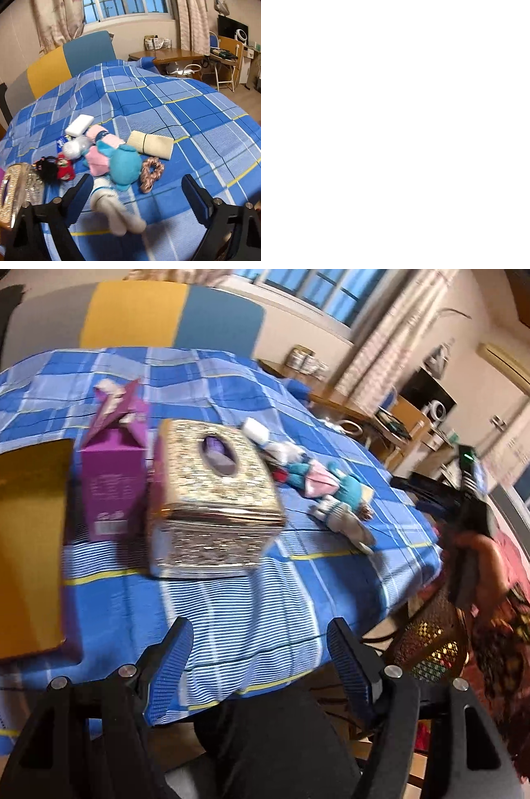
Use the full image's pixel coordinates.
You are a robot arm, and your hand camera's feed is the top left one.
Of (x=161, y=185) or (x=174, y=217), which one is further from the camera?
(x=161, y=185)

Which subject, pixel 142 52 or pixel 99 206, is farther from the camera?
pixel 142 52

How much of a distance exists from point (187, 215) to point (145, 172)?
0.11 m

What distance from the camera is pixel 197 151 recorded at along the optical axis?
244mm

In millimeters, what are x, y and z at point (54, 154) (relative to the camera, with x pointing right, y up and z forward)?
(-243, -70, 337)

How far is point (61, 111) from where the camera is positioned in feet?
1.91

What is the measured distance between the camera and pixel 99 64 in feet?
2.65

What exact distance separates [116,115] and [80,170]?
0.20m

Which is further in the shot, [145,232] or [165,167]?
[165,167]

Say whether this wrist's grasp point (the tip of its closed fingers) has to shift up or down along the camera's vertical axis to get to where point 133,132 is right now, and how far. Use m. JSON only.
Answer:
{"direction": "up", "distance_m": 0.041}

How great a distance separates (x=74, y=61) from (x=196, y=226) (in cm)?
109.1

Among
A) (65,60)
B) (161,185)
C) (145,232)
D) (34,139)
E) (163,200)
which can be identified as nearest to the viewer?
(145,232)

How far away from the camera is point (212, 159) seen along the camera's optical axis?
0.22 m

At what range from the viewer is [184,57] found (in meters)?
0.75

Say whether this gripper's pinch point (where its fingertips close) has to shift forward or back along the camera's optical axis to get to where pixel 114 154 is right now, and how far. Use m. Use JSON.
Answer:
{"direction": "forward", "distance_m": 0.089}

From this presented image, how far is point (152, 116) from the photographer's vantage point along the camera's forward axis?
1.167 ft

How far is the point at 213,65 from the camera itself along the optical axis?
116.6 cm

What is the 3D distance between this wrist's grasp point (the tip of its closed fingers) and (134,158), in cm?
8.3

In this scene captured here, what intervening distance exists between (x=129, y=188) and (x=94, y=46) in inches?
38.98

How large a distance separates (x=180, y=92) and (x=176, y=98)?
51 millimetres

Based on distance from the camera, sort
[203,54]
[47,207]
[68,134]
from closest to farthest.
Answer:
[47,207] < [68,134] < [203,54]

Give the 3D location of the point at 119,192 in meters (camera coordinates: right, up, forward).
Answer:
(-0.022, -0.120, 0.217)

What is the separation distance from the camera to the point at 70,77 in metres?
0.82

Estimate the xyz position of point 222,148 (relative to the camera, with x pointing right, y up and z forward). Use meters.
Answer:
(0.217, -0.038, 0.231)

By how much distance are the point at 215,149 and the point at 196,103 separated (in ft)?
0.61

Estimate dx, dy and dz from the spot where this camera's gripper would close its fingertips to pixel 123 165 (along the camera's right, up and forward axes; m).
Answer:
(-0.020, -0.012, 0.078)

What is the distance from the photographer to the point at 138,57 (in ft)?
2.93
